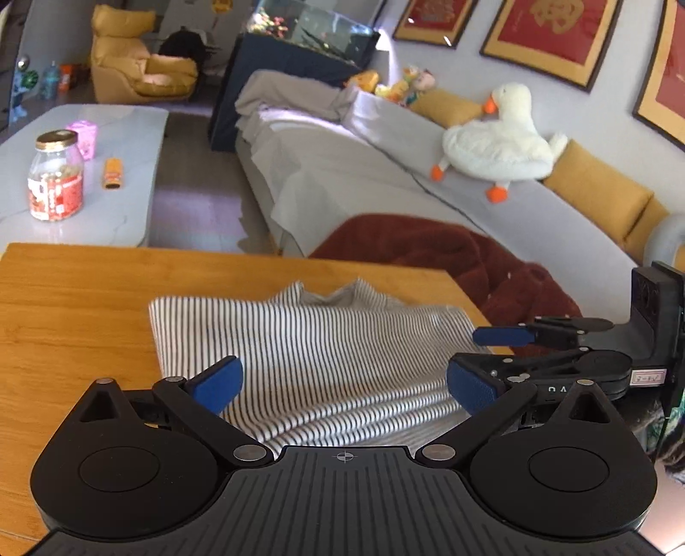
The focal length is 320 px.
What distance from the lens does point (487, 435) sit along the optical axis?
6.5 centimetres

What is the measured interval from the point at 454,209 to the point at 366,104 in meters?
1.019

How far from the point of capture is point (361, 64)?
200.8 centimetres

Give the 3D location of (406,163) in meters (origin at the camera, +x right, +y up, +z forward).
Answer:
(0.289, 0.559, 1.406)

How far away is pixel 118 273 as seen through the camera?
22.9 centimetres

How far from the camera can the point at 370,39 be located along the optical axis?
1887 mm

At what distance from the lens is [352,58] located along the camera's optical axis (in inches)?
78.16

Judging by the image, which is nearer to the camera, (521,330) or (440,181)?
(521,330)

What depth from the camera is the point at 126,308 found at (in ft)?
0.682

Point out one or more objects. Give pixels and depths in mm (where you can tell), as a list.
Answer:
- orange-brown wooden table (77, 307): 184 mm
- white plush goose (501, 141): 1014 mm
- grey covered sofa (342, 171): 1028 mm
- black-and-white striped knit garment (317, 359)

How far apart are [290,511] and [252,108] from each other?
193.2 centimetres

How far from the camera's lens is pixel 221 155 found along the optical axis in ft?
6.275

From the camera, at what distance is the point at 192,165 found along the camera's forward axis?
1657mm

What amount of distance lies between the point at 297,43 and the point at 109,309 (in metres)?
2.190

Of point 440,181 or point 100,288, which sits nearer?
point 100,288

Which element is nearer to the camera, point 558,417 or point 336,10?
point 558,417

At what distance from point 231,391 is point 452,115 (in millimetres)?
1537

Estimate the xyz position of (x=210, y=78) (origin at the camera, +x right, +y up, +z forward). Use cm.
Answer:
(-172.8, 265.0, 327.6)
